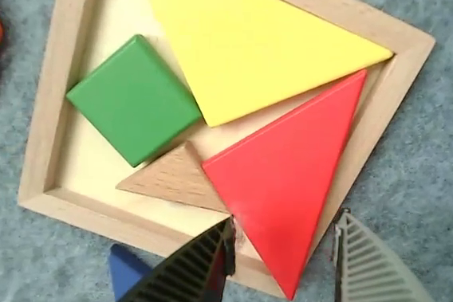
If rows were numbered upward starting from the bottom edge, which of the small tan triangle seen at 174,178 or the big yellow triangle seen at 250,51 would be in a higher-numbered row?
The big yellow triangle
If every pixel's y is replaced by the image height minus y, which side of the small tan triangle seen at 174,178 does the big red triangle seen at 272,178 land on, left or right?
Right
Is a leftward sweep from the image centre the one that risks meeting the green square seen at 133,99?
Yes
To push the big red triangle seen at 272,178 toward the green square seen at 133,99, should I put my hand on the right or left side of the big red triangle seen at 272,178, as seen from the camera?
Right
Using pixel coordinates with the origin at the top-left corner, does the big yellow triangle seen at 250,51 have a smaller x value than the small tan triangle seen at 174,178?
No
